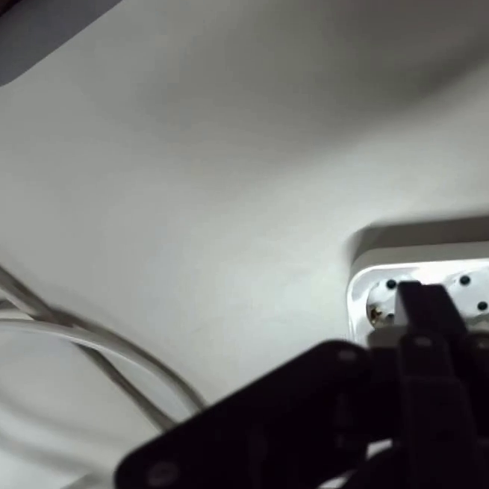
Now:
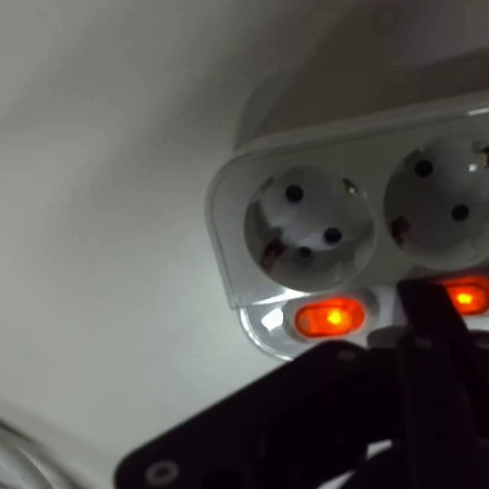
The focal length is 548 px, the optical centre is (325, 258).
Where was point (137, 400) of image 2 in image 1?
hidden
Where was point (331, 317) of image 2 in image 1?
hidden
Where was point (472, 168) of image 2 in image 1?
out of view
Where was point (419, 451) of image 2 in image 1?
on the gripper
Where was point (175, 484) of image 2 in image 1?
on the gripper
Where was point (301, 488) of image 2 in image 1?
on the gripper
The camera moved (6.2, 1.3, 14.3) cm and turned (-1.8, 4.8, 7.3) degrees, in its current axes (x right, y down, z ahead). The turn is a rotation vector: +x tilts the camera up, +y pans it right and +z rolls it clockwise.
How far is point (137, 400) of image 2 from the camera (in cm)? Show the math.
Match in image 1: hidden, so can't triangulate
Depth: about 22.7 cm
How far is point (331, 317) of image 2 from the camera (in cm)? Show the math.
Match in image 1: hidden, so can't triangulate
Depth: about 17.3 cm
